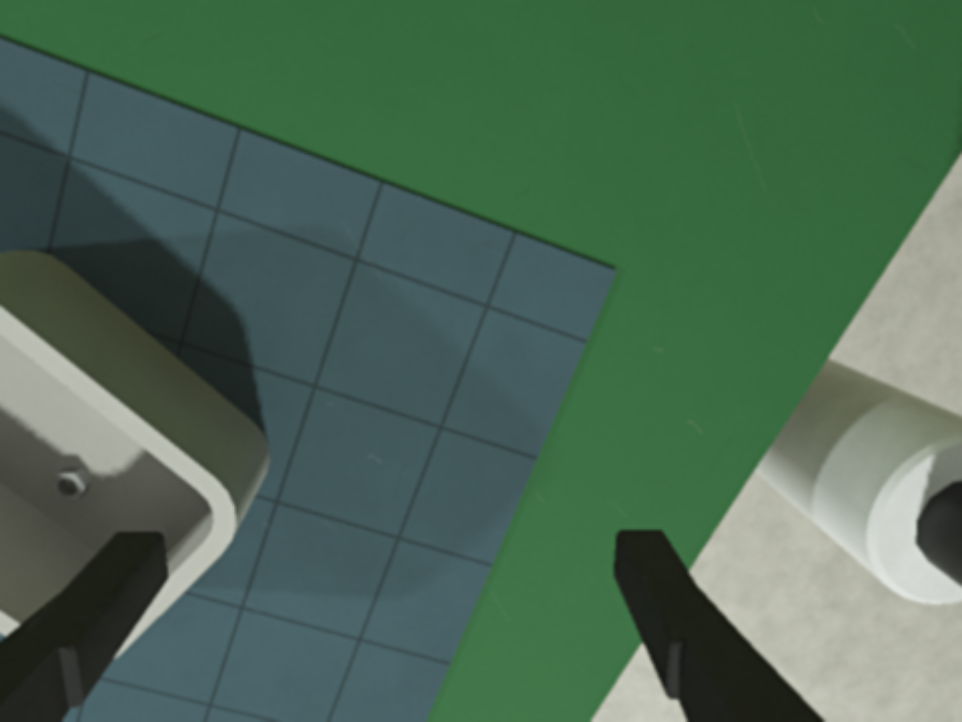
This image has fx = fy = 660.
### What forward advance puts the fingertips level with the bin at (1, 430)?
approx. 0.15 m

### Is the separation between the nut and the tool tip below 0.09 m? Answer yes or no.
no

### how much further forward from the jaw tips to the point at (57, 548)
approx. 0.14 m

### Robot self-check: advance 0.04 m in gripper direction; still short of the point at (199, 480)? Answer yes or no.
yes

